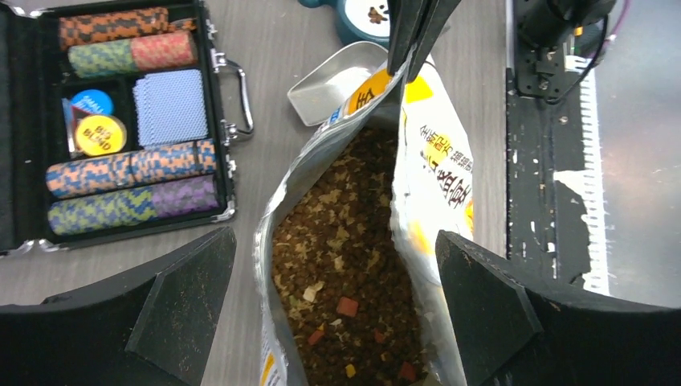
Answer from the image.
### Approach-axis distance from fingertips to the bag seen at 441,169, please. Measure in centimetres. Format: JSON
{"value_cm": 9.6}

### Should the jaws be shifted right to match up with the bag seen at 441,169? Format: JSON
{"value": true}

